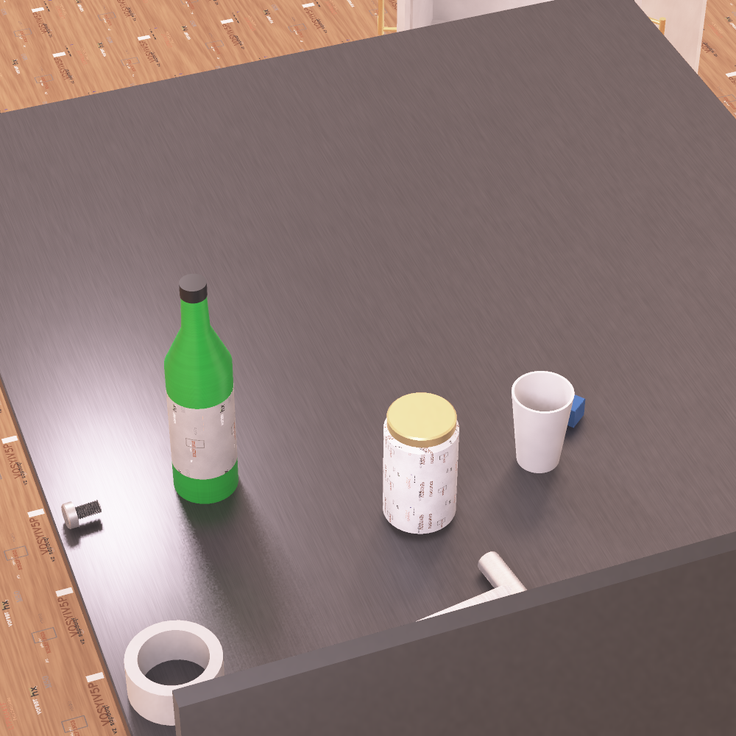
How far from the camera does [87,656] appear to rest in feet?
11.479

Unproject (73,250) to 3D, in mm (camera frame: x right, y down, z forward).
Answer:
(-389, -155, 2833)

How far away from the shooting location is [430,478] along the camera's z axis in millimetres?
2385

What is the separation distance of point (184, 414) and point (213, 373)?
2.58 inches

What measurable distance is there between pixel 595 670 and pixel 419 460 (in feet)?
1.502

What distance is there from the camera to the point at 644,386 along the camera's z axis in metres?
2.638

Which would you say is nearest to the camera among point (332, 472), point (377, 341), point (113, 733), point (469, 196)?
point (332, 472)

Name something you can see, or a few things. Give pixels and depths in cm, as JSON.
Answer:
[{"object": "cup", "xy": [540, 419], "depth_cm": 245.3}]

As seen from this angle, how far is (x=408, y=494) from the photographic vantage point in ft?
7.886

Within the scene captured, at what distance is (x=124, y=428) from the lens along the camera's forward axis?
8.462 feet

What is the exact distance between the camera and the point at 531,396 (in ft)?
8.251

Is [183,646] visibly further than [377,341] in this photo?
No

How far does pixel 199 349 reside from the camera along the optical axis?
2.348 m

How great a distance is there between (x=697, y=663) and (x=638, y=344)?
741 millimetres

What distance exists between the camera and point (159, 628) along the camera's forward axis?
7.482ft

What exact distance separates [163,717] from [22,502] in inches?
62.13

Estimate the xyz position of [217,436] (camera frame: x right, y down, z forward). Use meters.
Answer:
(-0.170, 0.078, 2.421)
